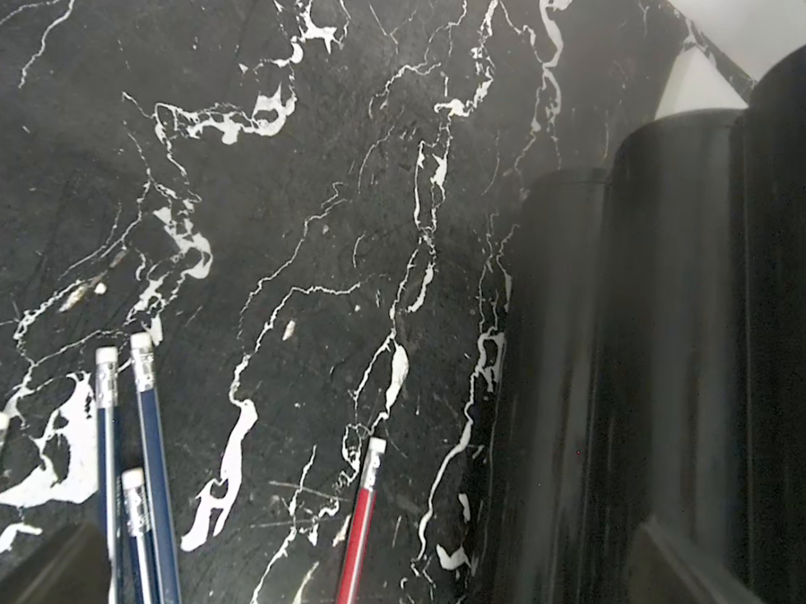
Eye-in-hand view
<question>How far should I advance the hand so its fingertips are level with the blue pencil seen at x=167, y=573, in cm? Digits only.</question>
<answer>5.9</answer>
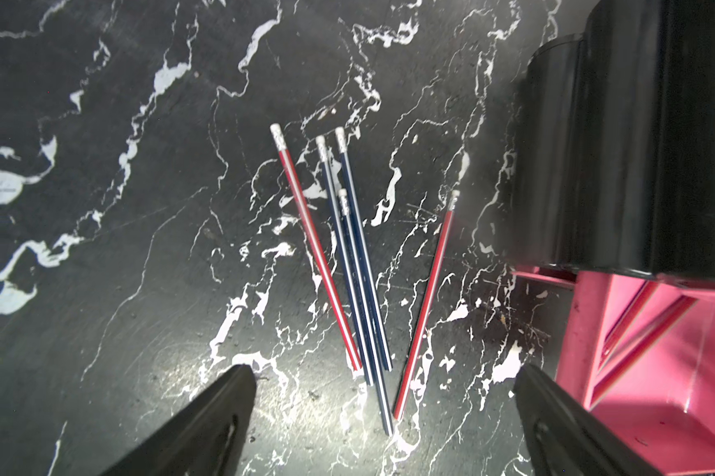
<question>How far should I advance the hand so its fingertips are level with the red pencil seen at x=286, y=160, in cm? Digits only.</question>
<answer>14.1</answer>
